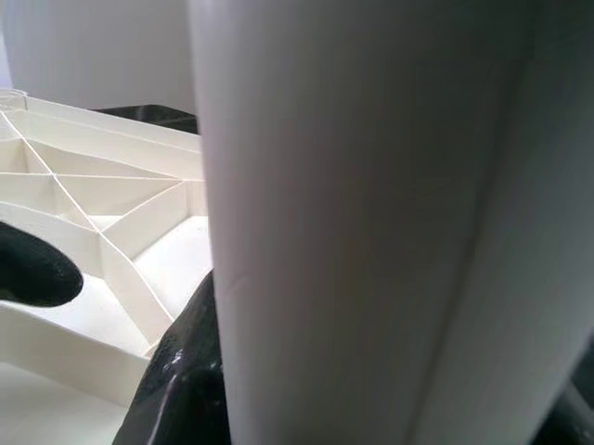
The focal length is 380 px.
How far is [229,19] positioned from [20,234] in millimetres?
96

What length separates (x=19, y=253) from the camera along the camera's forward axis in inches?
3.93

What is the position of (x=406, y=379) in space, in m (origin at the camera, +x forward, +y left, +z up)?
(0.060, -0.018, -0.026)

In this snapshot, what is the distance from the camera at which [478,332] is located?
5.6 centimetres

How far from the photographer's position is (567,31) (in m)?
0.041

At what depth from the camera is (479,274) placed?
5.2 centimetres

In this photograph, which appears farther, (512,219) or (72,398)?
(72,398)

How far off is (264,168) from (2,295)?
9.2cm

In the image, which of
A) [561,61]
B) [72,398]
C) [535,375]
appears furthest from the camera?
[72,398]

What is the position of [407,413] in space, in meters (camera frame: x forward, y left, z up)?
(0.063, -0.019, -0.034)

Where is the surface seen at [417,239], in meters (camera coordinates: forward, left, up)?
(0.050, -0.016, -0.003)

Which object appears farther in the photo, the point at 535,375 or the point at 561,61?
the point at 535,375

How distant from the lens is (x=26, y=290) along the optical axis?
0.102 metres

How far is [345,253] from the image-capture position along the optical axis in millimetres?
52

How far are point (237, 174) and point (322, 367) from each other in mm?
33

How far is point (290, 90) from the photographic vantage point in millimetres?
48

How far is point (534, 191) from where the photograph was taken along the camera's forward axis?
0.156 feet

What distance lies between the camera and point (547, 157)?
46mm

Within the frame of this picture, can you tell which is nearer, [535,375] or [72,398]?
[535,375]

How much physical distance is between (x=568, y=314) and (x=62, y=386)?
170mm

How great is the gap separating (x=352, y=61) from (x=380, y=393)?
51mm

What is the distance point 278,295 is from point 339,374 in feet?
0.054

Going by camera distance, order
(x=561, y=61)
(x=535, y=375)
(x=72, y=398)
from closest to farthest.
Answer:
(x=561, y=61), (x=535, y=375), (x=72, y=398)
